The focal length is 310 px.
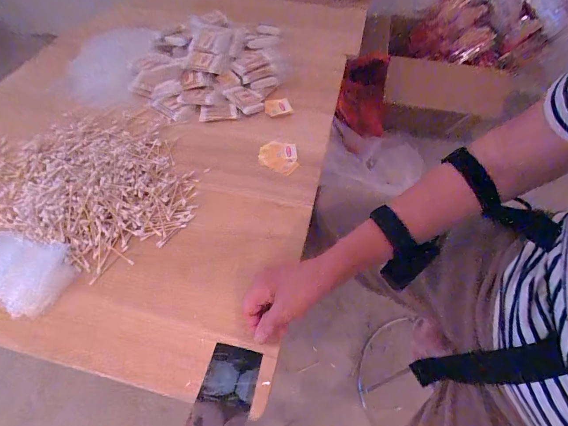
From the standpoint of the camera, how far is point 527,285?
0.317 m

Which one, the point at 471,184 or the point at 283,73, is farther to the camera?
the point at 283,73

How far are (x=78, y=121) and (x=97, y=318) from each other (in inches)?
16.47

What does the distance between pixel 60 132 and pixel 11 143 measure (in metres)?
0.096

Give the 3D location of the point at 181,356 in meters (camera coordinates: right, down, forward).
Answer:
(-0.126, 0.176, 0.390)

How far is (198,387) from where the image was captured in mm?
370

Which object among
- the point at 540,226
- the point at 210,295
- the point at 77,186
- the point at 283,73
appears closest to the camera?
the point at 540,226

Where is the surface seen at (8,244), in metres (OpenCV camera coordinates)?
(-0.409, 0.046, 0.465)

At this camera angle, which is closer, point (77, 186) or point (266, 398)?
point (266, 398)

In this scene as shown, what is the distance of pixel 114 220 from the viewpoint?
474 millimetres

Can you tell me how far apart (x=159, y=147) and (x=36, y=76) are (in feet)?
1.457

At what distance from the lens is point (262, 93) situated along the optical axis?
2.182ft

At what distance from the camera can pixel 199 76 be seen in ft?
2.114

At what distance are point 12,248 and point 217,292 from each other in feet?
1.026

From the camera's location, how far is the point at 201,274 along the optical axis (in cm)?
44.8

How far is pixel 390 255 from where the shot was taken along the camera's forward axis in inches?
15.12

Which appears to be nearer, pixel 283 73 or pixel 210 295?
pixel 210 295

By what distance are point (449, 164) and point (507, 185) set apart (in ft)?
0.196

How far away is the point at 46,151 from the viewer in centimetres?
56.7

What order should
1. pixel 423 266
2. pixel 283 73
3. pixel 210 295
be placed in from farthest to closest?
pixel 283 73
pixel 210 295
pixel 423 266

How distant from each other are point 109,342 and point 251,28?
755 mm

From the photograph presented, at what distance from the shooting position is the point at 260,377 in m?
0.374

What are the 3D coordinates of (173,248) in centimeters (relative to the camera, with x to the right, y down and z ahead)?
(-16.6, 5.3, 47.1)
